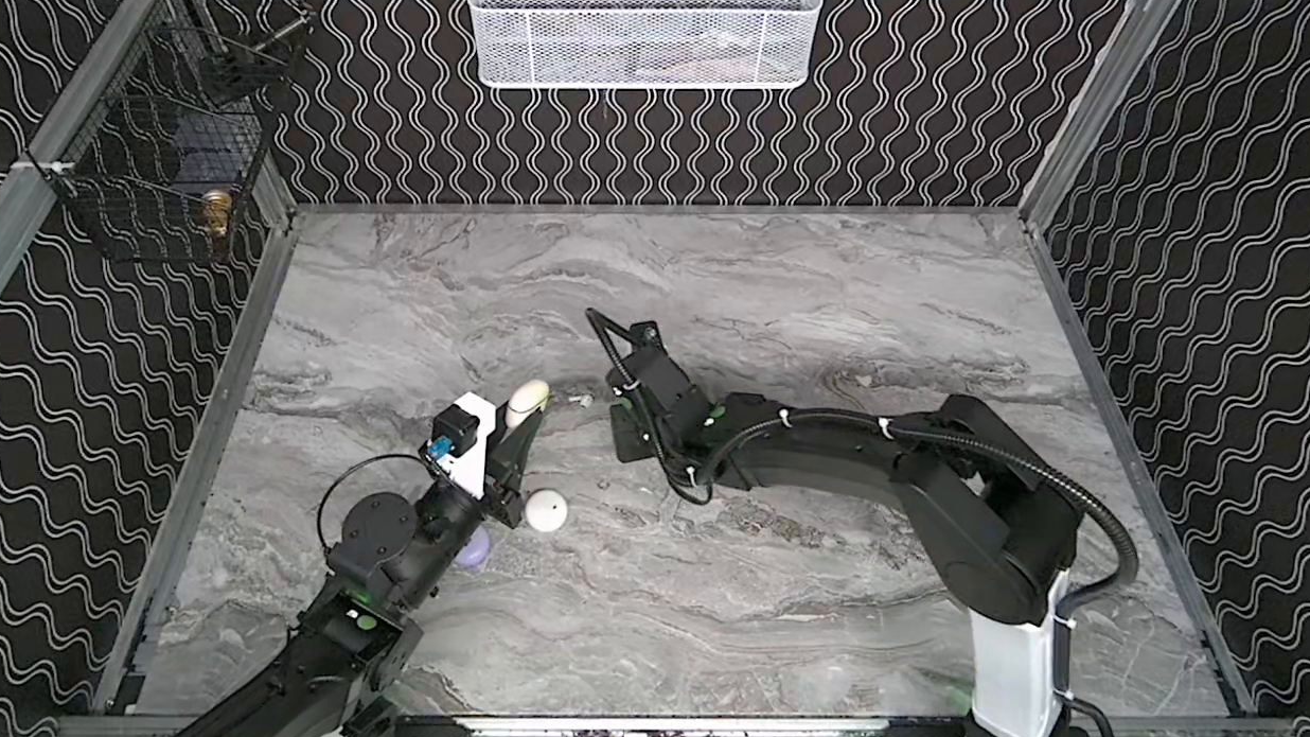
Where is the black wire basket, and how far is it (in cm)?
(177, 129), 92.4 cm
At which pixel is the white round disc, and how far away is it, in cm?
(547, 511), 90.4 cm
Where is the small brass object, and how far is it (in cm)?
(216, 200), 83.8 cm
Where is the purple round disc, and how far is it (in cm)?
(476, 551), 87.8 cm
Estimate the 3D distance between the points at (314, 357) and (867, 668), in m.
0.77
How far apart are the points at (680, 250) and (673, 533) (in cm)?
43.6
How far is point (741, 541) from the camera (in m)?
0.91
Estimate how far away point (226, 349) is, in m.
1.12
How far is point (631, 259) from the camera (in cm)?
117.3
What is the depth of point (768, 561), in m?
0.89
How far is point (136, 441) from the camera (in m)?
0.91
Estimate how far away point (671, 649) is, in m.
0.83
